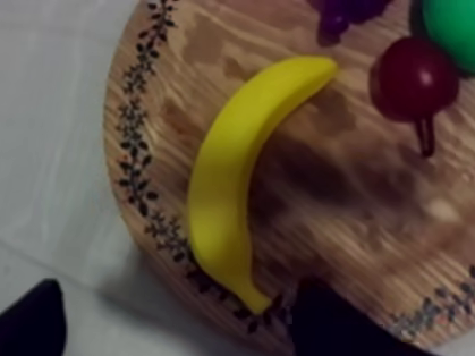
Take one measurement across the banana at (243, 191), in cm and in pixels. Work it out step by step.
Actual span ≈ 12.5 cm
Endpoints: (217, 283), (282, 60)
Span in pixels = sqrt((282 - 217)^2 + (283 - 60)^2) = 232 px
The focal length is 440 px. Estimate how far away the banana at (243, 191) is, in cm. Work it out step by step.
Distance from the camera = focal length * actual span / span in pixels = 440 * 12.5 / 232 = 23.7 cm
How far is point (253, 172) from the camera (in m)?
0.26
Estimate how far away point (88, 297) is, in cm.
28.0
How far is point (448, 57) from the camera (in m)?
0.20
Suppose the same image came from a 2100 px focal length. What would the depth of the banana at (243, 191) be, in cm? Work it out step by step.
Distance from the camera = focal length * actual span / span in pixels = 2100 * 12.5 / 232 = 113.1 cm
